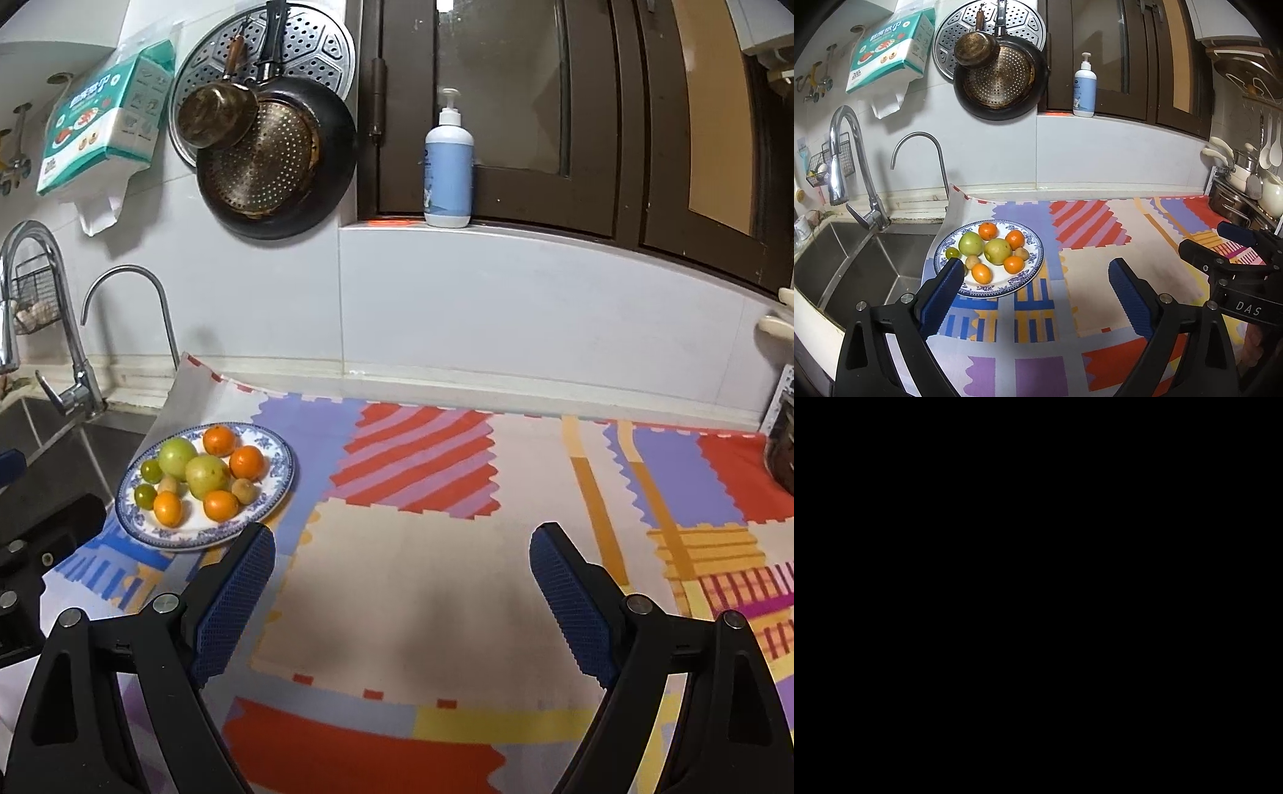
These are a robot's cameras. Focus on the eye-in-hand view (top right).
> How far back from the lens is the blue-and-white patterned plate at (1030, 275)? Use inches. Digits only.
12.0
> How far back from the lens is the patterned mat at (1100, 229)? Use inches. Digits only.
17.4
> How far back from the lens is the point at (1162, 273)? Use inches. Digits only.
11.9
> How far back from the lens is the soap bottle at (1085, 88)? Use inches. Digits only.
16.0
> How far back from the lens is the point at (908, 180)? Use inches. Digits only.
19.3
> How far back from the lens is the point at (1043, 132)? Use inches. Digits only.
18.1
